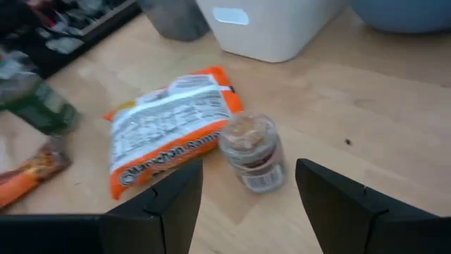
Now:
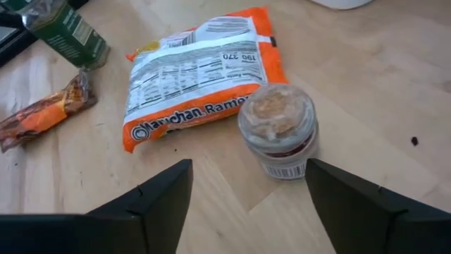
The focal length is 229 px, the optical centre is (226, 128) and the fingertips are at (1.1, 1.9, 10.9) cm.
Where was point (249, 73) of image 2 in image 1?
[218, 113]
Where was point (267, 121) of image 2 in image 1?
[242, 137]
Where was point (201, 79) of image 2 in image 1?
[179, 122]
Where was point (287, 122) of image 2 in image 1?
[257, 135]
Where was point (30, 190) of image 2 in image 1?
out of view
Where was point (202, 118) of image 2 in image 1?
[184, 155]
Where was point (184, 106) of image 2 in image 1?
[168, 147]
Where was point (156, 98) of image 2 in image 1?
[141, 144]
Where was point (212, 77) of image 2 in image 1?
[189, 120]
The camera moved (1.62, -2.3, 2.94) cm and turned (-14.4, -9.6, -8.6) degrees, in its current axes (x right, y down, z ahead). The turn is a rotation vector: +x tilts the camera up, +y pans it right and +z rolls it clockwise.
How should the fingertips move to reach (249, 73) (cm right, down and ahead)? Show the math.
Match in image 1: (218, 113)
Lens distortion: small
Without the rotation = (218, 113) rotated by (14.4, 9.6, 8.6) degrees = (264, 54)
Parallax in y = 54 - 73 = -19 px
Pixels from centre = 54 - 128 = -74 px
Depth = (focal length * move down - pixels from centre * move ahead) / parallax = (229 * (-2.3) - (-74) * 2.94) / (-19) = (-526.7 - (-217.56)) / (-19) = -309.14 / (-19) = 16.3 cm
Right of the camera = (x - centre x) * depth / focal length = (249 - 226) * 16.3 / 229 = 1.6 cm
Down from the camera = (y - centre y) * depth / focal length = (73 - 128) * 16.3 / 229 = -3.9 cm
Offset = (right, down, depth) - fingertips = (1.6, -3.9, 16.3) - (1.1, 1.9, 10.9) = (0.5, -5.8, 5.4) cm
Between the fingers? no
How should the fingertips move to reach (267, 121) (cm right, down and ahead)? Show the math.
Match in image 1: (242, 137)
Lens distortion: small
Without the rotation = (242, 137) rotated by (14.4, 9.6, 8.6) degrees = (285, 84)
Parallax in y = 84 - 121 = -37 px
Pixels from centre = 84 - 128 = -44 px
Depth = (focal length * move down - pixels from centre * move ahead) / parallax = (229 * (-2.3) - (-44) * 2.94) / (-37) = (-526.7 - (-129.36)) / (-37) = -397.34 / (-37) = 10.7 cm
Right of the camera = (x - centre x) * depth / focal length = (267 - 226) * 10.7 / 229 = 1.9 cm
Down from the camera = (y - centre y) * depth / focal length = (121 - 128) * 10.7 / 229 = -0.3 cm
Offset = (right, down, depth) - fingertips = (1.9, -0.3, 10.7) - (1.1, 1.9, 10.9) = (0.8, -2.2, -0.2) cm
Between the fingers? no
